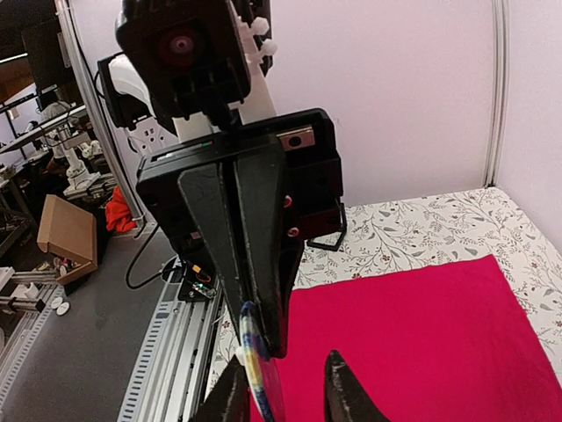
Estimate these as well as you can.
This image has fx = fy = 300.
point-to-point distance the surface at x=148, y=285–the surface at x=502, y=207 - 86.2 centimetres
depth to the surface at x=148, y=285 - 61.4 centimetres
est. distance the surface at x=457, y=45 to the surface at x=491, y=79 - 13.6 centimetres
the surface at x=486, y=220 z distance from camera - 58.0 centimetres
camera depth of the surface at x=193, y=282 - 57.2 centimetres
